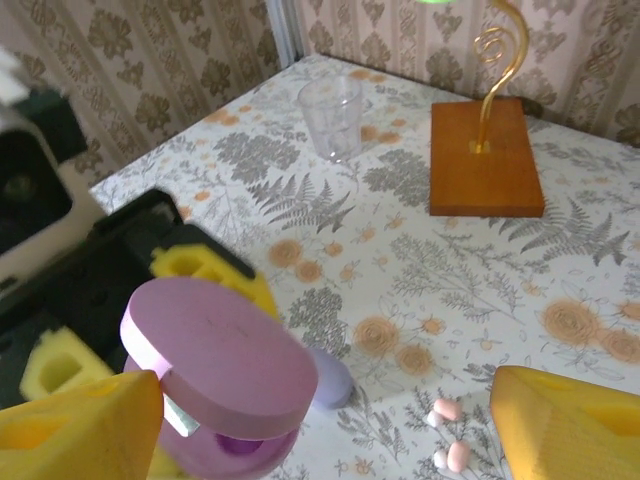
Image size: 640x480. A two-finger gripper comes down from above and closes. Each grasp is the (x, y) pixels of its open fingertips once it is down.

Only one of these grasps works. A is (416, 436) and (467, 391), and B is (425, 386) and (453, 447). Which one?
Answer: A

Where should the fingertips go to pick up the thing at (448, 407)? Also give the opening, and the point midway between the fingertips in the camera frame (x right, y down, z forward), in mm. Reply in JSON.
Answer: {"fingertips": [[438, 394], [450, 434]], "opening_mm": 31, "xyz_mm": [97, 140, 311]}

